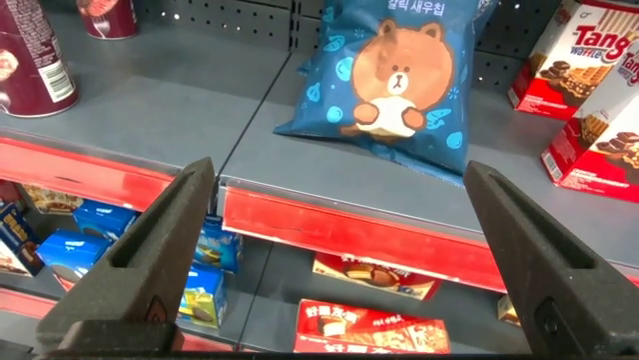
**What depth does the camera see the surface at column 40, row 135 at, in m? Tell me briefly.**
From the viewpoint of this photo, the surface at column 40, row 135 is 0.305 meters away.

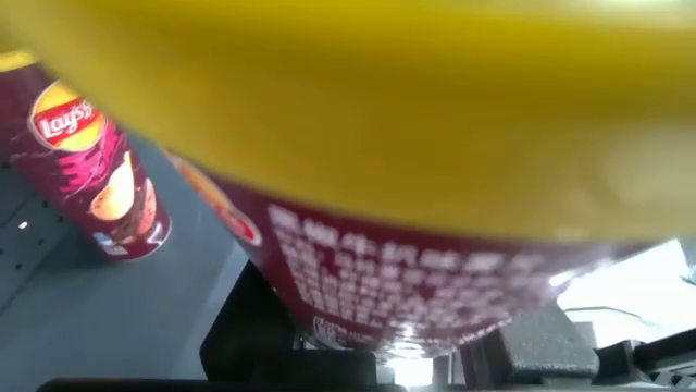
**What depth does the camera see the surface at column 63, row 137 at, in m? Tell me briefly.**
From the viewpoint of this photo, the surface at column 63, row 137 is 0.216 meters away.

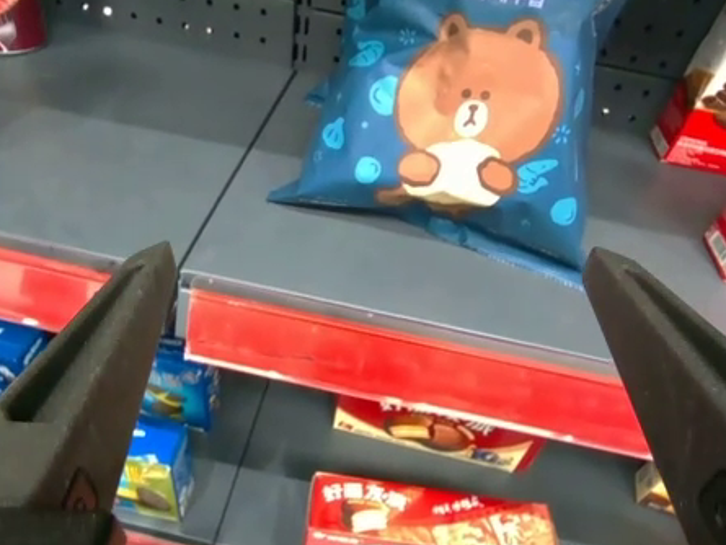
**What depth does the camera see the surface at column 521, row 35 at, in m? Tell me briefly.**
From the viewpoint of this photo, the surface at column 521, row 35 is 0.268 meters away.

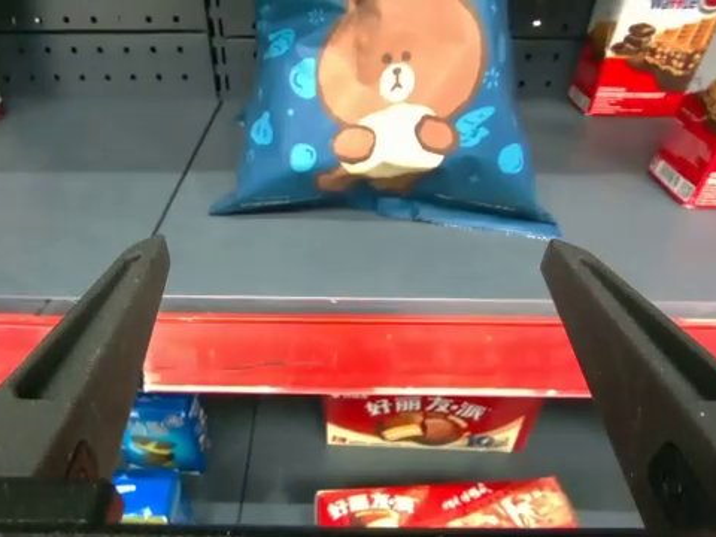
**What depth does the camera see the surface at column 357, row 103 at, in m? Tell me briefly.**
From the viewpoint of this photo, the surface at column 357, row 103 is 0.256 meters away.

